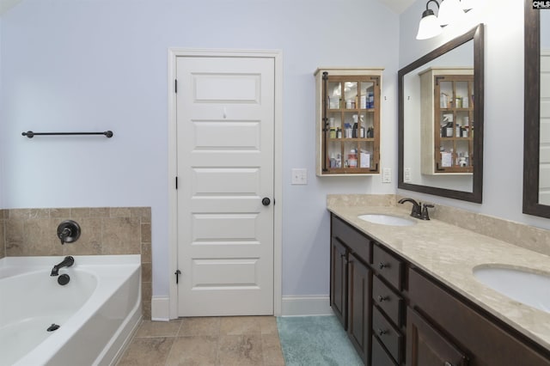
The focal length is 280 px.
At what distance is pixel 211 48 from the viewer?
7.23 feet

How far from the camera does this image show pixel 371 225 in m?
1.63

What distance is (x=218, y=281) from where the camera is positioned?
2.28m

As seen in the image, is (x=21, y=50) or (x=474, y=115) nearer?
(x=474, y=115)

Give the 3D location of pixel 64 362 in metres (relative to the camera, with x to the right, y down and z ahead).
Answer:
(-0.97, 0.83, 1.27)

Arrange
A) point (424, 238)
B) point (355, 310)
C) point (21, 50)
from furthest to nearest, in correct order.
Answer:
point (21, 50) → point (355, 310) → point (424, 238)

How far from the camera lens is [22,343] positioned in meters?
1.82

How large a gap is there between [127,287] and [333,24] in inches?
102

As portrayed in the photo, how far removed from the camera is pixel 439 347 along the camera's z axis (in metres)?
0.94

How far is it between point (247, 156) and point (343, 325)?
145 cm

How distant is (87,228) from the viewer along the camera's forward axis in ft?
7.27

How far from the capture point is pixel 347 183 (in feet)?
7.64

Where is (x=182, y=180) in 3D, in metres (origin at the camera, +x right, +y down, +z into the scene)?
(-0.75, -0.02, 2.25)

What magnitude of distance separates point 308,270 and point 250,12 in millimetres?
2175

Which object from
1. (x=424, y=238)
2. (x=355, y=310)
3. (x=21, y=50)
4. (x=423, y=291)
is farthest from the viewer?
(x=21, y=50)

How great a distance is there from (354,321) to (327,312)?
0.61 meters

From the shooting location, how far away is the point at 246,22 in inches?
87.7

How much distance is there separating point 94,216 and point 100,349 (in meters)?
1.02

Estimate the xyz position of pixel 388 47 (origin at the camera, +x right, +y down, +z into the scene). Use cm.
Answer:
(94, -113, 230)

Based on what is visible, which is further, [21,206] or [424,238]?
[21,206]

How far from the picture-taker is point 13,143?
2170mm

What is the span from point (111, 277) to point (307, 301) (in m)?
1.54

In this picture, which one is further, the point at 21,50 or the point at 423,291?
the point at 21,50
